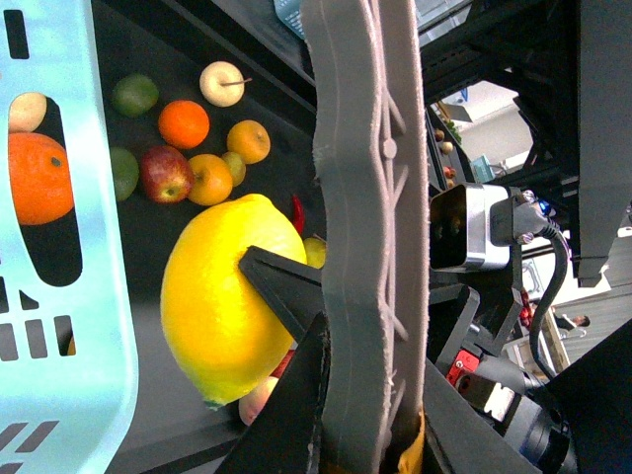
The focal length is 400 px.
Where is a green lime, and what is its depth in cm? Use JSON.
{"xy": [134, 94], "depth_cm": 56.6}
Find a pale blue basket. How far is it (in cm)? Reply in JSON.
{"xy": [71, 438], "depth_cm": 18.8}
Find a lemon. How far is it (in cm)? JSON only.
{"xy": [227, 340], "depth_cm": 14.8}
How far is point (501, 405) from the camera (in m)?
0.176
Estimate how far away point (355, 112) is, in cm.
6.2
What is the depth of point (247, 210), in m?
0.165
